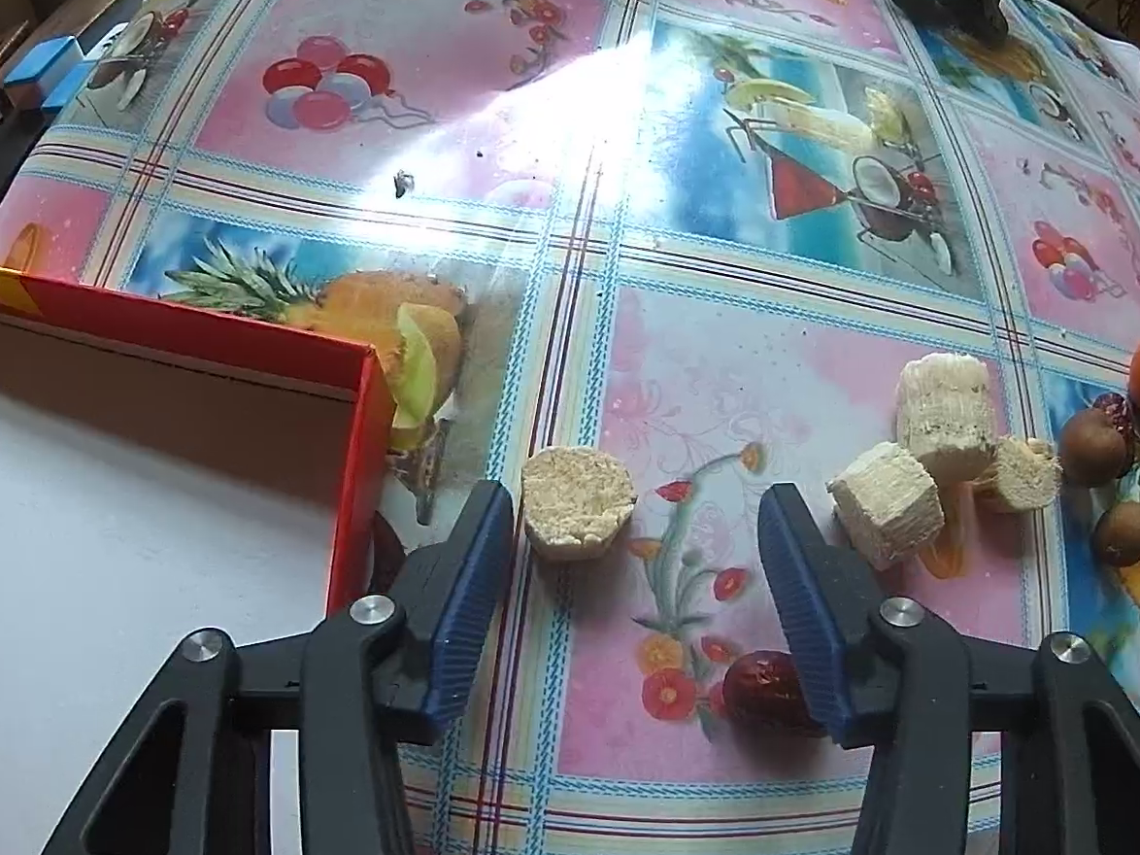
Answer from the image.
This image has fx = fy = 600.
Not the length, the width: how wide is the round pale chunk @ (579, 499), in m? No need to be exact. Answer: Around 0.02 m across.
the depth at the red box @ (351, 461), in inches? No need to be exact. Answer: 4 in or so.
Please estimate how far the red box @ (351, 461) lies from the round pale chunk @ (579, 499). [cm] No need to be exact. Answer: It's about 5 cm.
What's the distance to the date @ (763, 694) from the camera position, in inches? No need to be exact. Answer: 4 in, roughly.
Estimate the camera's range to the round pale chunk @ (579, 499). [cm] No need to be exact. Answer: It's about 12 cm away.
